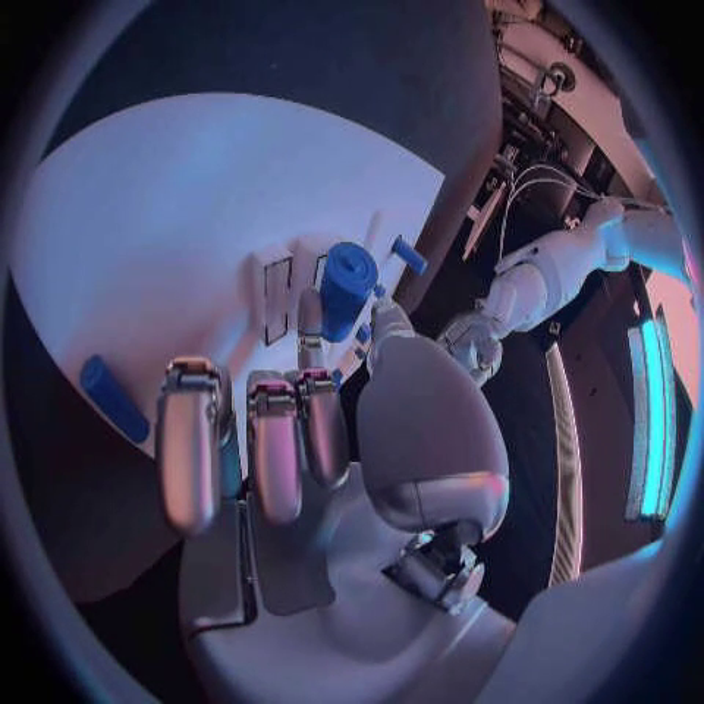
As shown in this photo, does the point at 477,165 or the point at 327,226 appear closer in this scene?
the point at 327,226

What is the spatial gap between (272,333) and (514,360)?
191.9 cm

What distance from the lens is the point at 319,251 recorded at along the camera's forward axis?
4.69 inches

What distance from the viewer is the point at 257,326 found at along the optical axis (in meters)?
0.134

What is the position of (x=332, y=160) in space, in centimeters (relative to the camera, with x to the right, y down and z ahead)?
(-0.9, -9.2, 9.9)

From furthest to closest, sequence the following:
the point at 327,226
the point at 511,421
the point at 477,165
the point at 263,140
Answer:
the point at 511,421 > the point at 477,165 > the point at 327,226 > the point at 263,140

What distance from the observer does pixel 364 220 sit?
15.8 cm

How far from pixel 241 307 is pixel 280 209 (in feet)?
0.176

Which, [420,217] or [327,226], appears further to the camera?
[420,217]

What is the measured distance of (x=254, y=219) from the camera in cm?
8.7

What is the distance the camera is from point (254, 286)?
11.2 centimetres

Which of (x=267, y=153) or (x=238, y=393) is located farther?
(x=238, y=393)

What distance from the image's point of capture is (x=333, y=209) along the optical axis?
0.411 feet

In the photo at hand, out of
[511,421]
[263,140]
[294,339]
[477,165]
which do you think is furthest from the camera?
[511,421]

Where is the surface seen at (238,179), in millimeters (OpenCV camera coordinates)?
(-49, -62, 69)

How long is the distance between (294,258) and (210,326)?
61mm

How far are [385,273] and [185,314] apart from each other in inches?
8.94

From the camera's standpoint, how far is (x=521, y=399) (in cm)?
119.6

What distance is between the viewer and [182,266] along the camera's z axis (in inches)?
2.76

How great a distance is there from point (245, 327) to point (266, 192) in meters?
0.073

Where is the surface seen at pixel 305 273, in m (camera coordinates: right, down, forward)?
(-0.027, -0.040, 0.123)

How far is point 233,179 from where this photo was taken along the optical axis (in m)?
0.067

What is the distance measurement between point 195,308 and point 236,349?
0.046 meters
